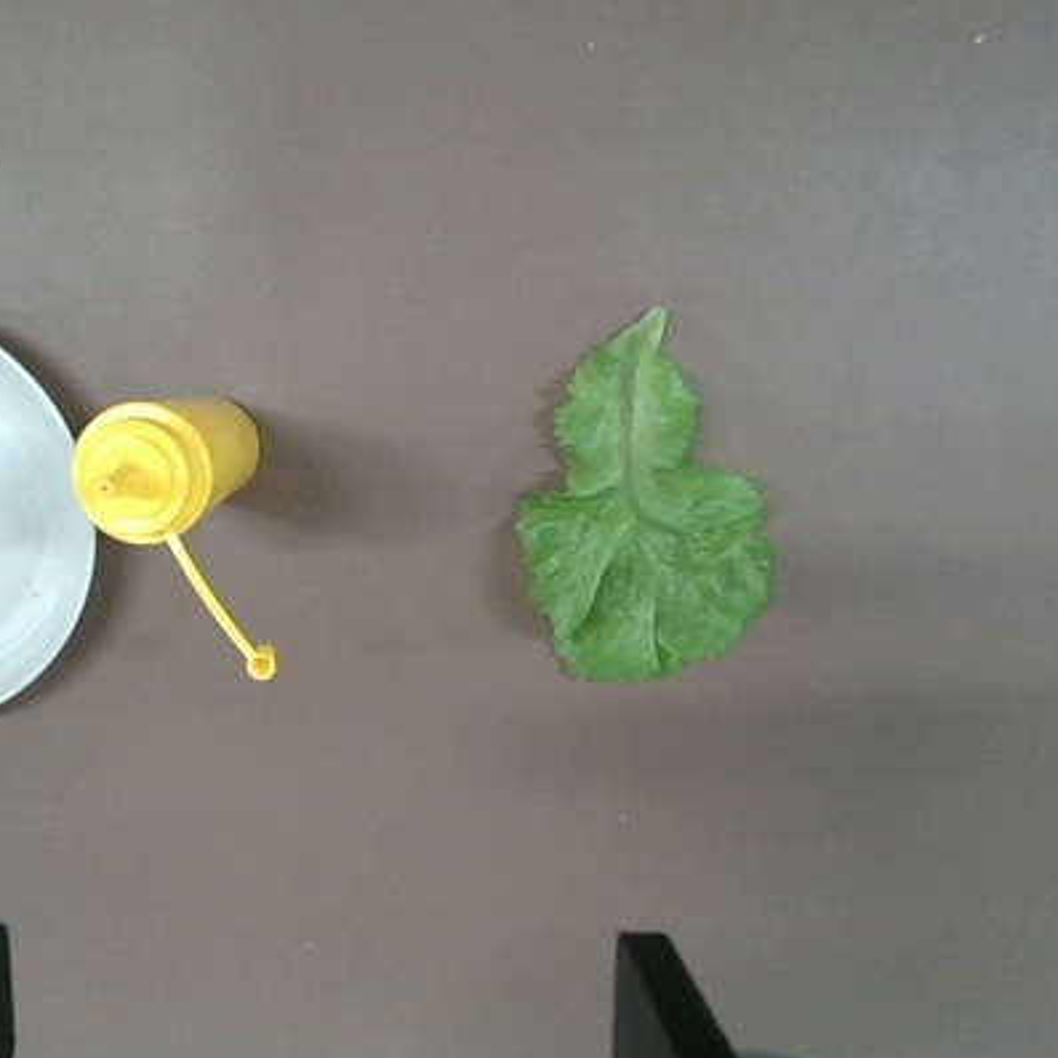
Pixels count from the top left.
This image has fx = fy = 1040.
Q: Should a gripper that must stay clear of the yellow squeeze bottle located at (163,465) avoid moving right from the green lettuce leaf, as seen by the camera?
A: no
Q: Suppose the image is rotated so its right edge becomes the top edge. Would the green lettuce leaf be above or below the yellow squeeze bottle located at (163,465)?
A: above
